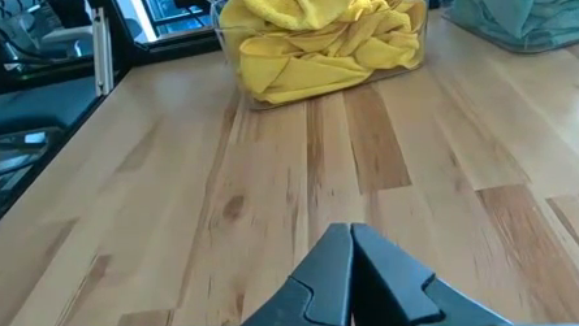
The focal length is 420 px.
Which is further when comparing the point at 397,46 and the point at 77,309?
the point at 397,46

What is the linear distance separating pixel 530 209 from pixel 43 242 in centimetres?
40.8

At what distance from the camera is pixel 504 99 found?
41.7cm

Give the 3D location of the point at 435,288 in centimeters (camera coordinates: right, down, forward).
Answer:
(2.4, 2.1, 6.8)

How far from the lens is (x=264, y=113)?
507 mm

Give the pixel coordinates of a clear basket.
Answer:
(411, 52)

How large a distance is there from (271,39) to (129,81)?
350 millimetres

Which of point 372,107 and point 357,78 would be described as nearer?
point 372,107

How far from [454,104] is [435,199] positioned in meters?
0.154

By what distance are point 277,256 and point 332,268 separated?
23.9cm

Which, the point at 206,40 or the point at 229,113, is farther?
the point at 206,40

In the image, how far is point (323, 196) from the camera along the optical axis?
1.166ft

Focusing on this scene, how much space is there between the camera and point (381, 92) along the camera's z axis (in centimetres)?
48.6

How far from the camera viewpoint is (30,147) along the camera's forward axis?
57.2cm

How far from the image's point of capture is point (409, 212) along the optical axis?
318mm

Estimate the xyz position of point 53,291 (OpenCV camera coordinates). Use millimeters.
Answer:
(-182, 100, 333)

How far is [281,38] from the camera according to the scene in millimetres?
471

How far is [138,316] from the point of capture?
29.4 cm
